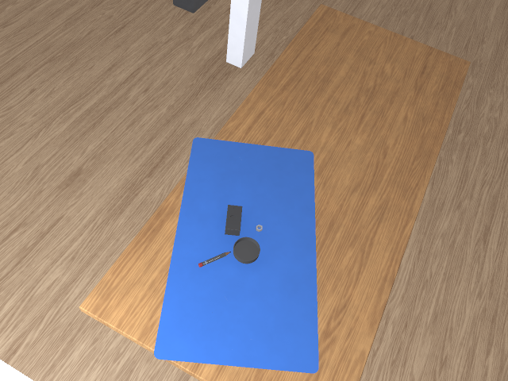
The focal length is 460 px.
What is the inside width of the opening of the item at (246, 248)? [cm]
6.6
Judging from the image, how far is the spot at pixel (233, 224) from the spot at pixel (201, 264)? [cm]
13.8
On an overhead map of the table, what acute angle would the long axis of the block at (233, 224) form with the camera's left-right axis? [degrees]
87
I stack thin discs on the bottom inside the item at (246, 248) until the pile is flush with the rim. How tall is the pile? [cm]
1.3
